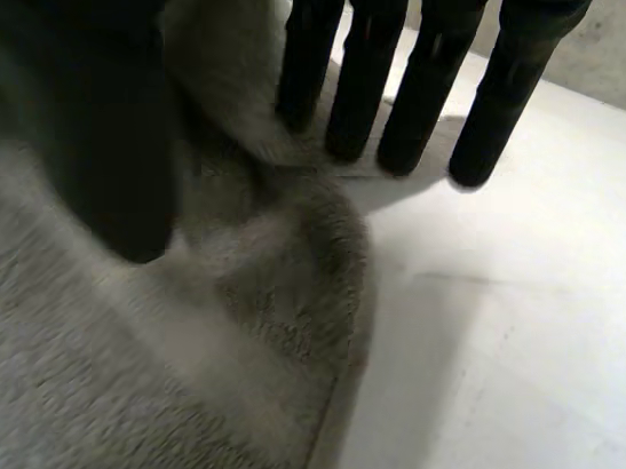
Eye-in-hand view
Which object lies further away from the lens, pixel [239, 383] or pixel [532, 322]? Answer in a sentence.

In this photo, of pixel [239, 383] and pixel [532, 322], the more distant one is pixel [532, 322].

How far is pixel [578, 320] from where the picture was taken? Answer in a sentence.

From the look of it, pixel [578, 320] is 20.1 cm from the camera.

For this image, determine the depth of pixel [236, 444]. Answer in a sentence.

Seen from the camera, pixel [236, 444] lies at a depth of 11.7 cm.

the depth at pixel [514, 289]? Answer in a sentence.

The distance from the camera to pixel [514, 289] is 20.8 cm.

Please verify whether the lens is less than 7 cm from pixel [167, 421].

No.

